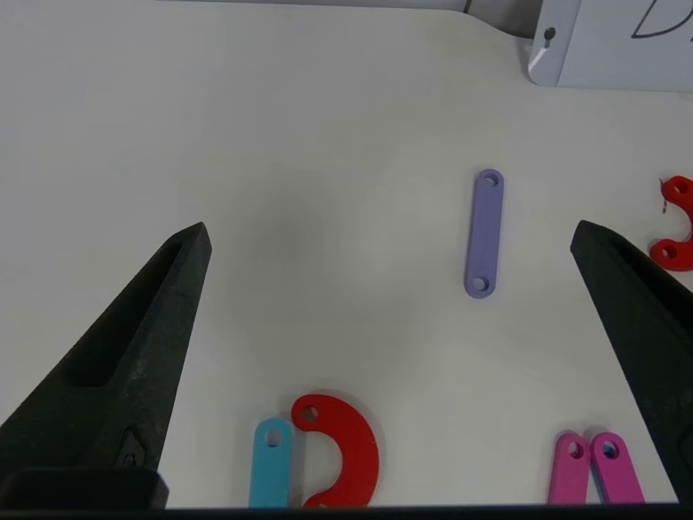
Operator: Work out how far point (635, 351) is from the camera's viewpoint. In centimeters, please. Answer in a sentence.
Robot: Point (635, 351) appears at a camera distance of 9.4 cm.
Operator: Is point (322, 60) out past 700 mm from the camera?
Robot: no
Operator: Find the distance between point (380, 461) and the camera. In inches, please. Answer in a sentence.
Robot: The camera is separated from point (380, 461) by 10.2 in.
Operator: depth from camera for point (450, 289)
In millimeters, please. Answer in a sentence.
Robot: From where the picture was taken, point (450, 289) is about 291 mm away.
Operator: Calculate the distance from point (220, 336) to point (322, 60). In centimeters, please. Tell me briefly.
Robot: Straight-line distance, point (220, 336) to point (322, 60): 20.9 cm.
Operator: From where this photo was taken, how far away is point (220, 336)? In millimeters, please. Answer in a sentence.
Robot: Point (220, 336) is at a depth of 277 mm.
